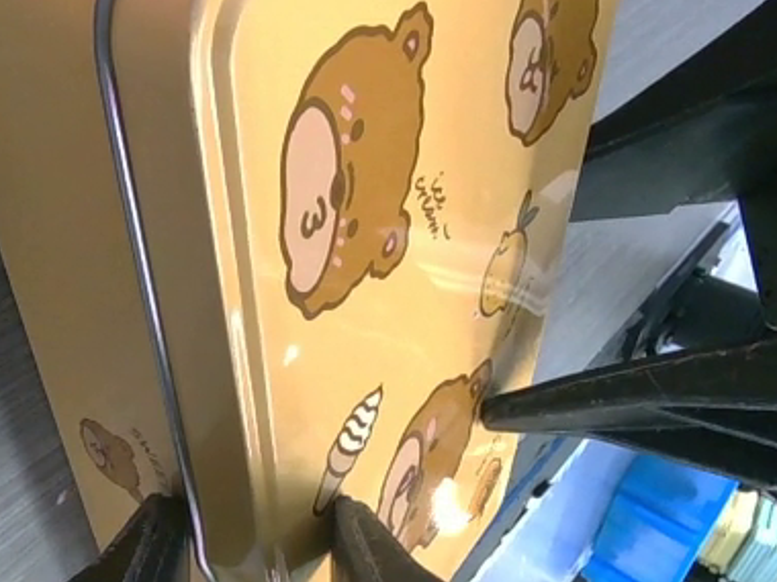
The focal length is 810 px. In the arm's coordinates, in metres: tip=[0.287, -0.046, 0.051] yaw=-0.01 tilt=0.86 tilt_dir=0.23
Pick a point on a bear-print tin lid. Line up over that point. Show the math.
Bear-print tin lid: at (391, 70)
Spot straight below the gripper: (255, 508)
Offset right in the picture ≈ 0.015 m
Offset up in the picture ≈ 0.078 m
Picture right, in the arm's axes = (cos(yaw), sin(yaw)) = (cos(-0.01), sin(-0.01)) = (1.000, -0.010)
Picture up, in the arm's axes = (-sin(yaw), cos(yaw)) = (0.010, 1.000)
Move = offset right × picture right + offset up × picture up = 0.015 × (1.000, -0.010) + 0.078 × (0.010, 1.000) = (0.016, 0.078) m
New position = tip + move = (0.287, -0.046) + (0.016, 0.078) = (0.303, 0.032) m
Distance to move = √(0.016² + 0.078²) = 0.080 m
Lined up to begin with (within 0.02 m)? 0.080 ≥ 0.02, so no
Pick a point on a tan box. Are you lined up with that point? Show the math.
Tan box: at (350, 99)
Spot straight below the gripper: (255, 508)
Offset right in the picture ≈ 0.006 m
Offset up in the picture ≈ 0.076 m
Picture right, in the arm's axes = (cos(yaw), sin(yaw)) = (cos(-0.01), sin(-0.01)) = (1.000, -0.010)
Picture up, in the arm's axes = (-sin(yaw), cos(yaw)) = (0.010, 1.000)
Move = offset right × picture right + offset up × picture up = 0.006 × (1.000, -0.010) + 0.076 × (0.010, 1.000) = (0.007, 0.076) m
New position = tip + move = (0.287, -0.046) + (0.007, 0.076) = (0.294, 0.030) m
Distance to move = √(0.007² + 0.076²) = 0.076 m
Lined up (within 0.02 m)? 0.076 ≥ 0.02, so no
